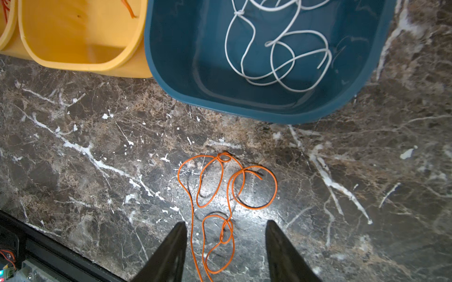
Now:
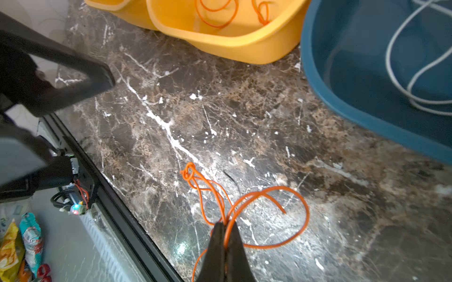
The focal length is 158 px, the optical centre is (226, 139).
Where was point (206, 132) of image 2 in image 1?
[125, 145]
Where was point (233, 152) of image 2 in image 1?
[151, 155]
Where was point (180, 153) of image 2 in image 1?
[107, 172]
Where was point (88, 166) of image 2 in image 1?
[5, 223]
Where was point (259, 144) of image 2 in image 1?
[168, 141]
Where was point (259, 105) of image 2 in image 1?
[160, 110]
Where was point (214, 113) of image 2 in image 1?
[127, 126]
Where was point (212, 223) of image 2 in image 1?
[150, 223]
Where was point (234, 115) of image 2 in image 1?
[144, 123]
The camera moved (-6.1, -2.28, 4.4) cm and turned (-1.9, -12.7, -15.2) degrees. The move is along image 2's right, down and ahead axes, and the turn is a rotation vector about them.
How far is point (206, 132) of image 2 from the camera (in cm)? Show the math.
Same point in image 1: (125, 145)
Lens distortion: small
With the camera's turn undone = (125, 145) rotated by (1.9, 12.7, 15.2) degrees = (171, 120)
Parallax in x = 171 - 206 = -35 px
Pixels from centre = 171 - 226 = -55 px
Depth = (focal length * move right - pixels from centre * move ahead) / parallax = (158 * (-6.1) - (-55) * 4.4) / (-35) = (-963.8 - (-242)) / (-35) = -721.8 / (-35) = 20.6 cm
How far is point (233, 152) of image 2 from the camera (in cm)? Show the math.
Same point in image 1: (151, 155)
Lens distortion: small
With the camera's turn undone = (151, 155) rotated by (1.9, 12.7, 15.2) degrees = (189, 134)
Parallax in x = 189 - 233 = -44 px
Pixels from centre = 189 - 226 = -37 px
Depth = (focal length * move right - pixels from centre * move ahead) / parallax = (158 * (-6.1) - (-37) * 4.4) / (-44) = (-963.8 - (-162.8)) / (-44) = -801 / (-44) = 18.2 cm
